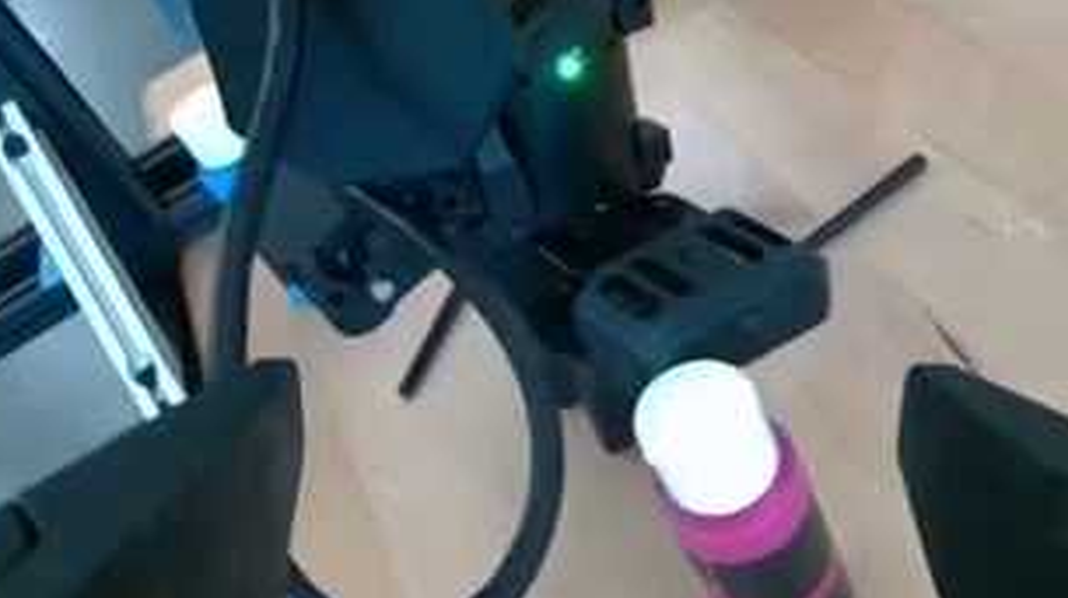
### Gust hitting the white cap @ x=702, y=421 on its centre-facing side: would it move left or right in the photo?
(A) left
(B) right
(B) right

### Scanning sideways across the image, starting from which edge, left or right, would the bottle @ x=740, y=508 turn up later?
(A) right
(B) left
(B) left

